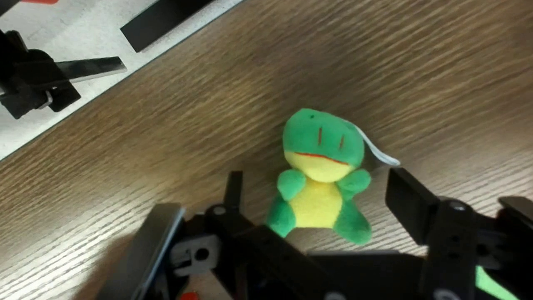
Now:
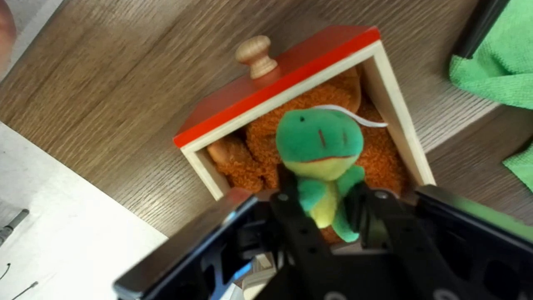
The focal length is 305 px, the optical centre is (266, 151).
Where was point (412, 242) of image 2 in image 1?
on the gripper
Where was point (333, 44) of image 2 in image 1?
out of view
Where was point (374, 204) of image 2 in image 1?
on the gripper
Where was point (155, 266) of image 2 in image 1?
on the gripper
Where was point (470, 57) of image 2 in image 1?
out of view
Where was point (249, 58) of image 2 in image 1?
out of view
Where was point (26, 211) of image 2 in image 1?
out of view
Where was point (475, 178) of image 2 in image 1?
out of view
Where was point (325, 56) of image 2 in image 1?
out of view
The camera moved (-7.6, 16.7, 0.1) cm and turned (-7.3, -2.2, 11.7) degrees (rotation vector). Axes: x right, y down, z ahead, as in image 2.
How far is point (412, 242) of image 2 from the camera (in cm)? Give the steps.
Same point in image 1: it moves with the camera, so can't triangulate
Estimated depth ≈ 9.2 cm
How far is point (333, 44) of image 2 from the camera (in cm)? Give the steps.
Same point in image 1: out of view, so can't triangulate
Estimated depth ≈ 15.1 cm
